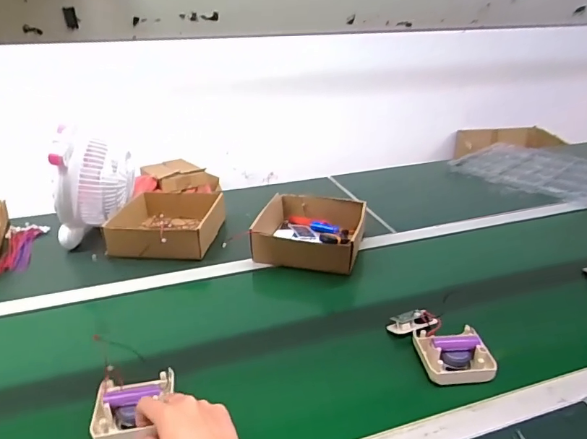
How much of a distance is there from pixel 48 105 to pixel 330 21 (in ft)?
7.736

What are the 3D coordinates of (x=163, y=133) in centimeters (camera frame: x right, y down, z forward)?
(-71.5, -47.6, 243.0)

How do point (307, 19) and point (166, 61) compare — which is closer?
point (307, 19)

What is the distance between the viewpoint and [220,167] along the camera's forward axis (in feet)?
8.237

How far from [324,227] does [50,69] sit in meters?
1.967

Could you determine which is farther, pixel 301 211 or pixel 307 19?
pixel 301 211

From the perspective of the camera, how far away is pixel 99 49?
88.29 inches

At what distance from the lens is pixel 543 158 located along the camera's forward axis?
1321 mm

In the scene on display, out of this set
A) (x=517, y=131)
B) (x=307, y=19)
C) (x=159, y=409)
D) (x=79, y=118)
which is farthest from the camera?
(x=517, y=131)

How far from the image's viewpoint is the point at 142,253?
85.9 centimetres

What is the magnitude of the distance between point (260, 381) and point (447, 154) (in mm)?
2159

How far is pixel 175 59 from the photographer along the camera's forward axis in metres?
2.349

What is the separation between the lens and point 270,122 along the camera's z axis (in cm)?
249.4

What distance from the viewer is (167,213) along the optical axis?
107.7cm

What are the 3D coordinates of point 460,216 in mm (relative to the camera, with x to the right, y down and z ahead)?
(502, -8, 1326)

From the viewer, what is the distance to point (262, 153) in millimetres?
2522

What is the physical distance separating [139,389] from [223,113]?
209.7 centimetres

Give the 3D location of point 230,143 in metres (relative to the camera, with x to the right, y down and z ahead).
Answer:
(-0.357, -0.430, 2.487)

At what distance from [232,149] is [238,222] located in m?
1.500

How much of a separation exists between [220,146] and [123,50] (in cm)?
69.1

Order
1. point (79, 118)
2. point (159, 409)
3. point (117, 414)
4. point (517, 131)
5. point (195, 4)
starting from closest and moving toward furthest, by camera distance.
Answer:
point (195, 4) < point (159, 409) < point (117, 414) < point (79, 118) < point (517, 131)

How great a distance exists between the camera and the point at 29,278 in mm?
858

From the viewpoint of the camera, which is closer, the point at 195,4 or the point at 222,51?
the point at 195,4
